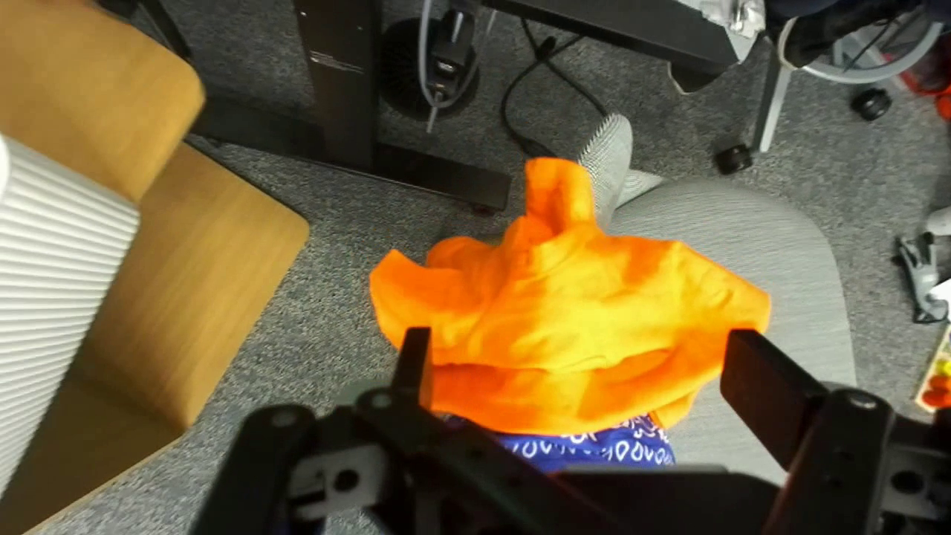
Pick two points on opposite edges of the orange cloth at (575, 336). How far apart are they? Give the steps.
Real size ≈ 18.1 cm
Edge pixels: (440, 243), (686, 412)
Size in pixels = √((686 - 440)² + (412 - 243)²) = 298 px
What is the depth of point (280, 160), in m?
1.06
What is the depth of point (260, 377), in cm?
102.0
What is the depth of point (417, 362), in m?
0.13
